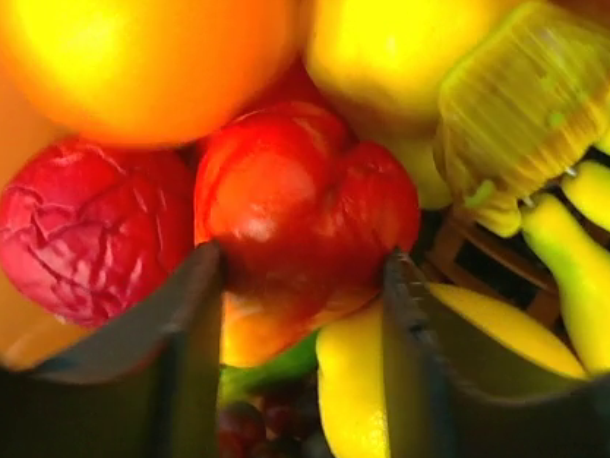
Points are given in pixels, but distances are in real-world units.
distance pixel (354, 392) and pixel (381, 448)
=> 5.3 cm
Say the depth of pixel (356, 185).
=> 13.5 cm
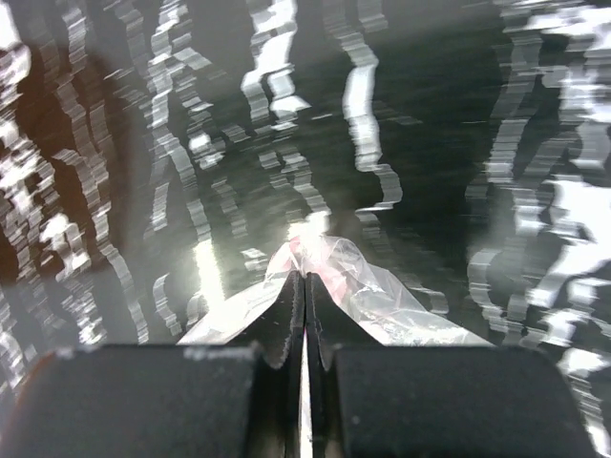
distance pixel (255, 114) and pixel (324, 199)
=> 5.8 cm
Say the depth of pixel (527, 94).
=> 15.5 cm
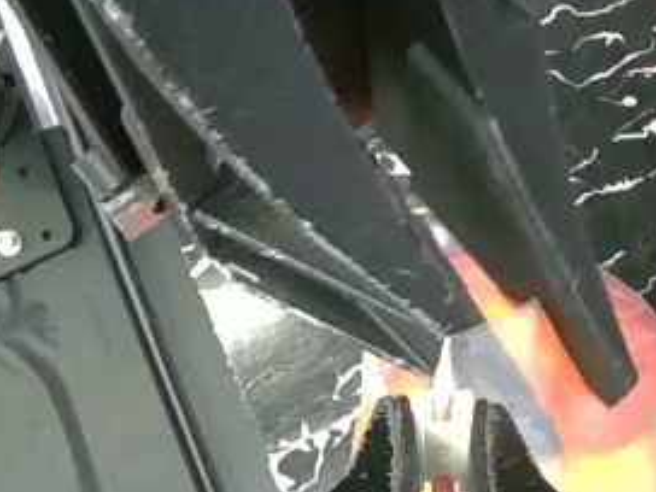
distance pixel (483, 461) and pixel (54, 170)
=> 48.2 cm
Say the depth of pixel (218, 114).
=> 12.7 cm
